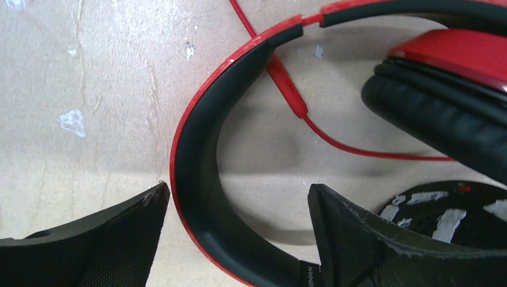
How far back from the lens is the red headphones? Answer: ~8.8 cm
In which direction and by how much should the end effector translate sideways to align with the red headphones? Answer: 7.0 cm to the right
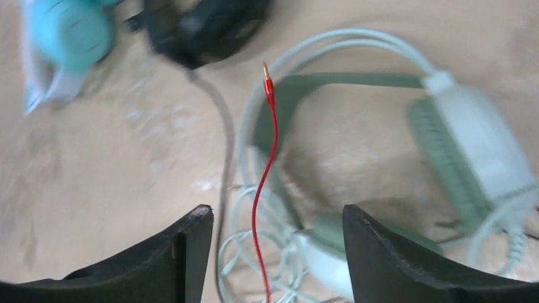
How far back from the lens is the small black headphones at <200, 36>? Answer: ~29.3 cm
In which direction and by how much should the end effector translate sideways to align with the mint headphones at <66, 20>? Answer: 22.9 cm to the left
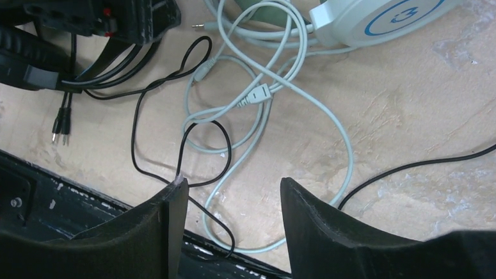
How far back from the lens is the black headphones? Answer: ~26.7 cm
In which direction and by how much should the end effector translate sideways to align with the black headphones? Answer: 22.2 cm to the left
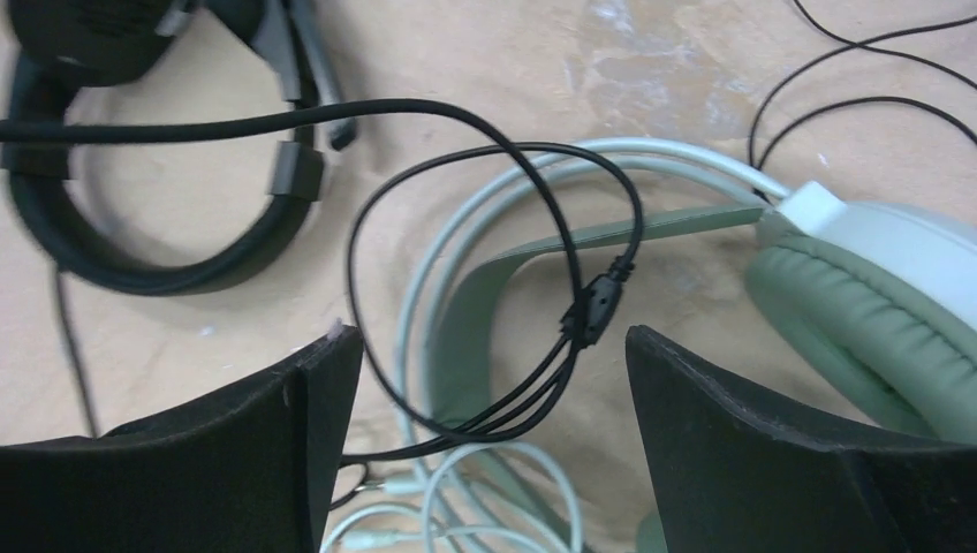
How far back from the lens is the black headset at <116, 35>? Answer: ~25.0 cm
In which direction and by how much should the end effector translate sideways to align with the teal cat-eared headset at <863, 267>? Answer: 10.9 cm to the right
